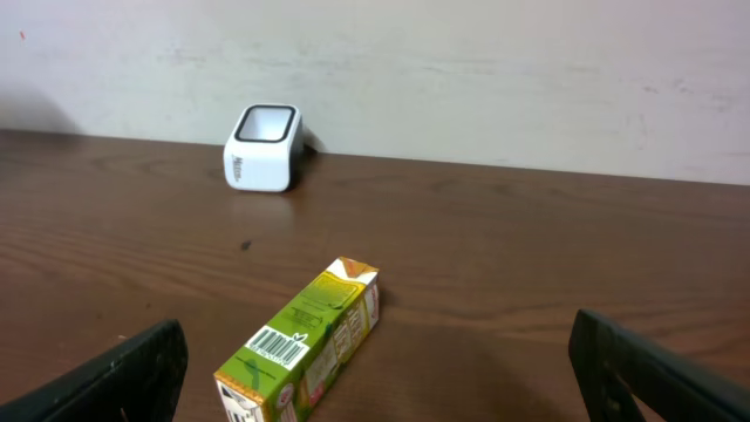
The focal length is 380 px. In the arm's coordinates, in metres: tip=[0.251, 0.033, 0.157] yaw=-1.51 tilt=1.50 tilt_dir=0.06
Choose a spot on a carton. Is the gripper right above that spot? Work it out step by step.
Carton: at (274, 379)
Where the gripper would land: below the picture
Gap right in the picture ≈ -0.053 m
Gap up in the picture ≈ 0.070 m
Picture right, in the arm's axes = (cos(yaw), sin(yaw)) = (cos(-1.51), sin(-1.51)) = (0.061, -0.998)
Picture up, in the arm's axes = (-sin(yaw), cos(yaw)) = (0.998, 0.061)
Move = gap right × picture right + gap up × picture up = -0.053 × (0.061, -0.998) + 0.070 × (0.998, 0.061) = (0.067, 0.057) m
Goal = tip + move = (0.251, 0.033) + (0.067, 0.057) = (0.318, 0.090) m
Length of the move = √(0.067² + 0.057²) = 0.088 m
Lined up (within 0.02 m)? 0.088 ≥ 0.02, so no
